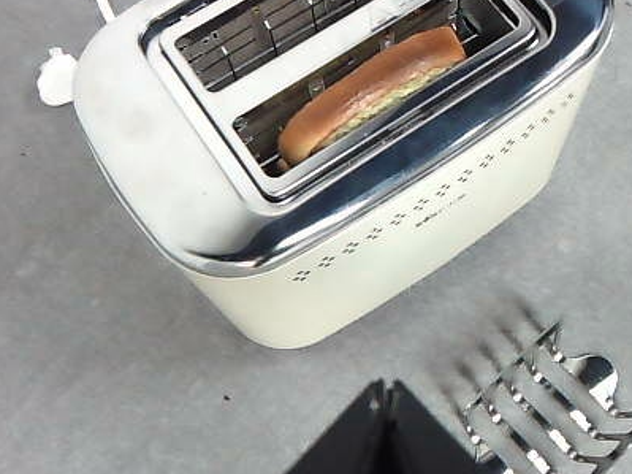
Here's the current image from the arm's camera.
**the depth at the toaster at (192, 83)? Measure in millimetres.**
332 millimetres

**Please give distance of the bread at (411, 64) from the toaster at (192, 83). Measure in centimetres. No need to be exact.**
10 centimetres

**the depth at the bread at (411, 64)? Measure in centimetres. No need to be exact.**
33 centimetres

